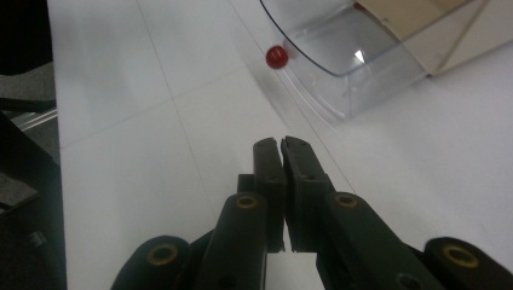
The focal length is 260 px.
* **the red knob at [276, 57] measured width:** 1.5 cm
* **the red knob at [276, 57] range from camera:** 18.6 cm
